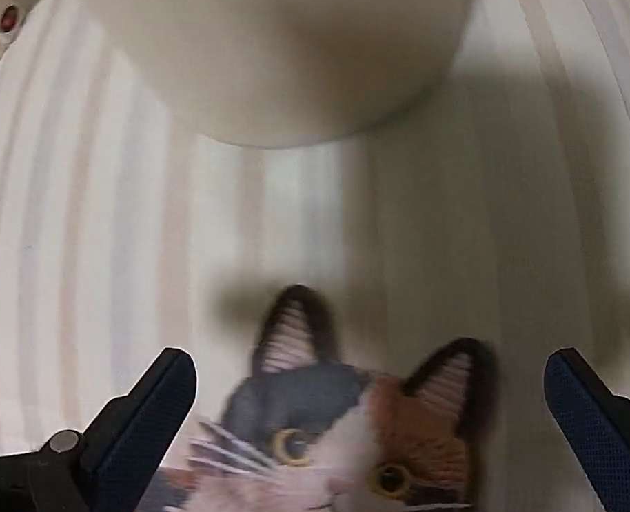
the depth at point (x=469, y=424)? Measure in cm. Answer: 14.4
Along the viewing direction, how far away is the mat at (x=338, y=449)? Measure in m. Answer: 0.152
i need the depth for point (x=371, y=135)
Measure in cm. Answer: 17.3
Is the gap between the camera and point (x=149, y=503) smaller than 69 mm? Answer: No
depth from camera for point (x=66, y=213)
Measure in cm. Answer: 20.0
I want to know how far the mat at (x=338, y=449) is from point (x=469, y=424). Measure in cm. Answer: 5.1
